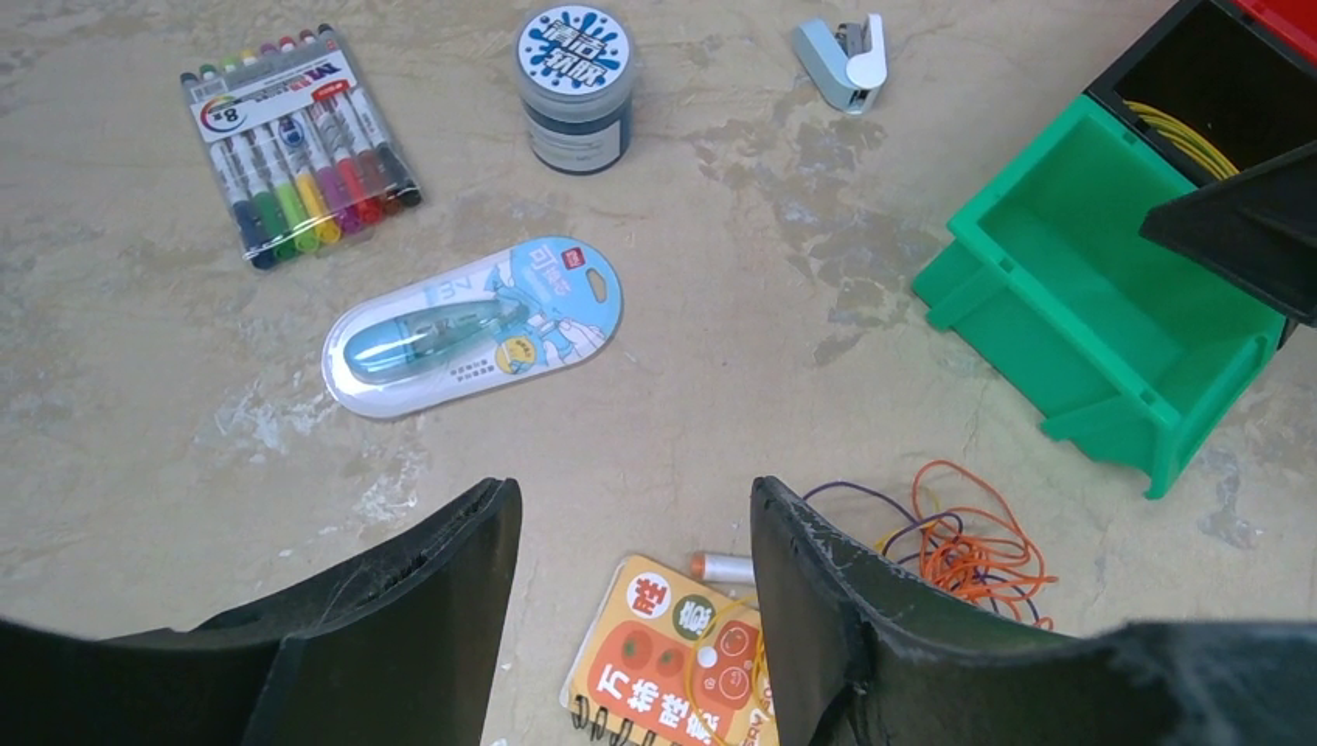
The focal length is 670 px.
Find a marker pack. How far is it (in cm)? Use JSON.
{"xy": [312, 174], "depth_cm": 38.4}
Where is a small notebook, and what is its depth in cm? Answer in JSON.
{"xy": [628, 703], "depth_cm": 32.0}
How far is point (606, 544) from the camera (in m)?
0.351
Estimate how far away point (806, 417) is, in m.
0.378
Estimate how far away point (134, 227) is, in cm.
38.1
